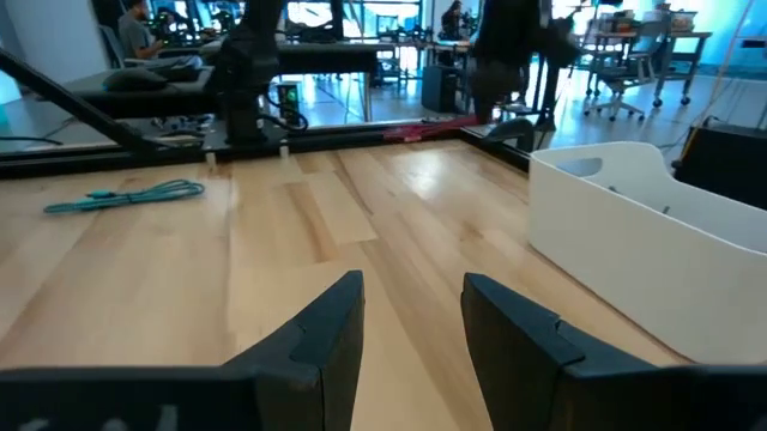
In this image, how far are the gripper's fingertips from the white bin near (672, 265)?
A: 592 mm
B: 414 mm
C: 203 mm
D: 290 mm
C
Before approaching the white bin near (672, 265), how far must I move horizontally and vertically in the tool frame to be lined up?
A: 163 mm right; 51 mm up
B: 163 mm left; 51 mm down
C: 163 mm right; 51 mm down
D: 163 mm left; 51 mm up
C
